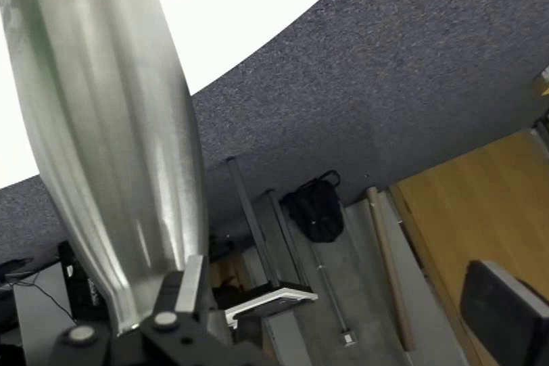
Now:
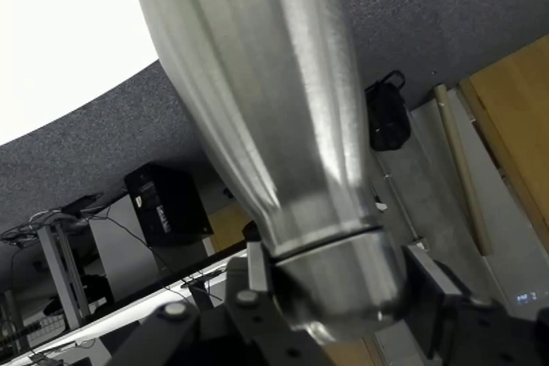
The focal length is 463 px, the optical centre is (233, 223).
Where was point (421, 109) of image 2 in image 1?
[354, 207]
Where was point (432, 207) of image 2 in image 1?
[361, 300]
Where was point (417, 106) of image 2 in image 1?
[351, 204]
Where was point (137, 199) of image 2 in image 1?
[68, 268]
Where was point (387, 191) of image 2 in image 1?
[320, 281]
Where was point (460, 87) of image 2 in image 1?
[389, 191]
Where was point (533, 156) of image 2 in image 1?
[452, 260]
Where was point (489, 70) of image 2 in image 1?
[414, 179]
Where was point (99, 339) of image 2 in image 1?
out of view
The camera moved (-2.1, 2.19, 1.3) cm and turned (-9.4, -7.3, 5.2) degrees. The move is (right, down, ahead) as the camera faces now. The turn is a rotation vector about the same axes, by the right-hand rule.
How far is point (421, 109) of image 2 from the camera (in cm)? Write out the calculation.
In image 1: (354, 207)
Lens distortion: small
Corrected for the turn = (354, 207) rotated by (9.4, 7.3, -5.2) degrees = (417, 113)
Parallax in x = 417 - 421 = -4 px, too small to triangulate
Depth by eye ≈ 340.5 cm
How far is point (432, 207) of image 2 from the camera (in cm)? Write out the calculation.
In image 1: (361, 300)
Lens distortion: small
Corrected for the turn = (361, 300) rotated by (9.4, 7.3, -5.2) degrees = (429, 210)
Parallax in x = 429 - 432 = -3 px, too small to triangulate
Depth by eye ≈ 308.1 cm
